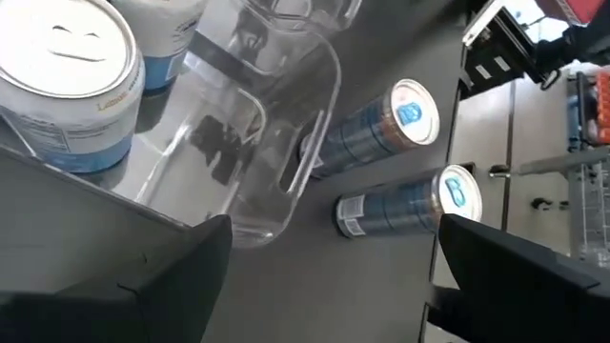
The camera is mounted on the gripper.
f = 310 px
Operator: How far is the silver-topped soda can near 388,210 from where the fingertips are?
Robot: 17.2 cm.
